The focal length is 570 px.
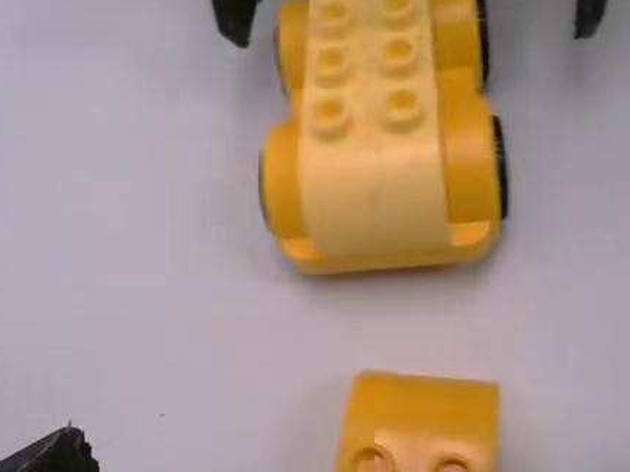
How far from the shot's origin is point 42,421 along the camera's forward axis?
0.524ft

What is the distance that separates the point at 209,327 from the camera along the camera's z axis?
15.9 cm

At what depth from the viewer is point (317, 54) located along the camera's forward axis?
140 millimetres

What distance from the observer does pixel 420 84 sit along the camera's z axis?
128 mm

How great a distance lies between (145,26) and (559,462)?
0.687 feet

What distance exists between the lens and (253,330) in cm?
15.5

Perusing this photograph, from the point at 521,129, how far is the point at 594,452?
0.296 ft

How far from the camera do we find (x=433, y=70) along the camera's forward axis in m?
0.129

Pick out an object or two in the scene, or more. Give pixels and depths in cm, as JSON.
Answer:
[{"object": "car", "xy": [373, 137], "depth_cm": 12.5}]

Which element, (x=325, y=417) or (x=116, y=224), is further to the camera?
(x=116, y=224)

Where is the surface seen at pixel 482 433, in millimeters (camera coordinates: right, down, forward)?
(32, 38, 106)

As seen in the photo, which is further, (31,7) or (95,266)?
(31,7)

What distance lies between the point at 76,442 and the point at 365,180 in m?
0.074

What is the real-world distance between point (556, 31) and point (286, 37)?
0.284ft

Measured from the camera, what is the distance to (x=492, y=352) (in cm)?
13.5

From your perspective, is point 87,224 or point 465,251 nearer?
point 465,251

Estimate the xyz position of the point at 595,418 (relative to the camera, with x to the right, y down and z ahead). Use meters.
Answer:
(0.064, 0.041, 0.121)

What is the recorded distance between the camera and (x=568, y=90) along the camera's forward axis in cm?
16.4
